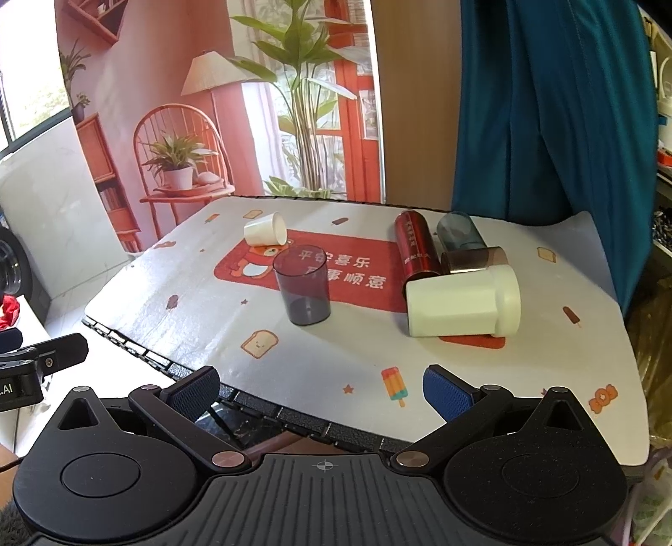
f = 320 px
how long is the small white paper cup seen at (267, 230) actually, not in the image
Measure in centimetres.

Roughly 8.3 centimetres.

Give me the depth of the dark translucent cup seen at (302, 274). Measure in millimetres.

About 379 millimetres.

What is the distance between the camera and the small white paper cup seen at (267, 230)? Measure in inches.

I'd estimate 22.4 inches.

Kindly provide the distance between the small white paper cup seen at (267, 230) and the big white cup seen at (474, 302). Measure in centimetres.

Roughly 38.6 centimetres in a straight line.

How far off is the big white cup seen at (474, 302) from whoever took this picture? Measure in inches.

Estimated at 12.9 inches.

